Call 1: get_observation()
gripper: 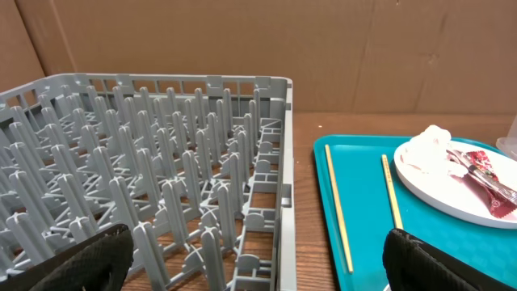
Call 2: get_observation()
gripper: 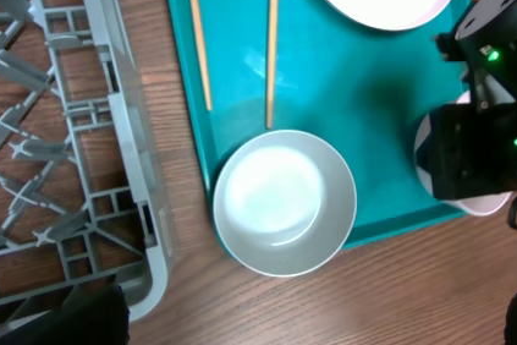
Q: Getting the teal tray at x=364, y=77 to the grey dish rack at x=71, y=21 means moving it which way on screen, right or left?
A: left
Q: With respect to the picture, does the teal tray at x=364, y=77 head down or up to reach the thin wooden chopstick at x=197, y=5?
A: up
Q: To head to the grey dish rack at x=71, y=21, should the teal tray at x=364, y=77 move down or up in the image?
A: up
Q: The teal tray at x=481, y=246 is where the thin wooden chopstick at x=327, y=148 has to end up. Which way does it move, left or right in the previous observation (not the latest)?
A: right
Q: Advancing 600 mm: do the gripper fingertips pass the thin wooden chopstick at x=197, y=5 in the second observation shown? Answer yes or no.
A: yes
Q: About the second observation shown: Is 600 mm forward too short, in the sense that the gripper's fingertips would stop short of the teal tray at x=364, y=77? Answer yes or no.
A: no
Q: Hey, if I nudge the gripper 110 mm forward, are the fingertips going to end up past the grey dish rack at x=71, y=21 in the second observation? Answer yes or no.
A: no
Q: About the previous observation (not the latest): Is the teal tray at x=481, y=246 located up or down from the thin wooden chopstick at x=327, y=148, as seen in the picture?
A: down
